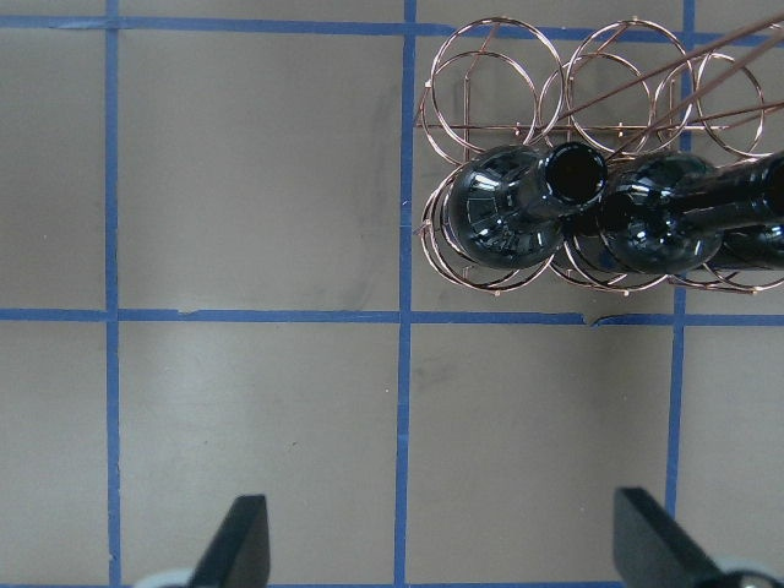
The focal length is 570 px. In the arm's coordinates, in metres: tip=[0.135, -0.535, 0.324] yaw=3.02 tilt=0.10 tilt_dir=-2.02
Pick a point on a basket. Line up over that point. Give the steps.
Basket: at (490, 72)
Where the gripper would land: (399, 361)
Error right in the image ≈ 0.080 m
Error up in the image ≈ 0.242 m
Image right, in the arm's axes = (cos(yaw), sin(yaw)) = (cos(3.02), sin(3.02)) = (-0.993, 0.121)
Image up, in the arm's axes = (-sin(yaw), cos(yaw)) = (-0.121, -0.993)
Move = error right × image right + error up × image up = 0.080 × (-0.993, 0.121) + 0.242 × (-0.121, -0.993) = (-0.109, -0.231) m
New position = tip + move = (0.135, -0.535) + (-0.109, -0.231) = (0.026, -0.766) m
Length of the move = √((-0.109)² + (-0.231)²) = 0.255 m
Lined up before the move (within 0.02 m)? 0.255 ≥ 0.02, so no
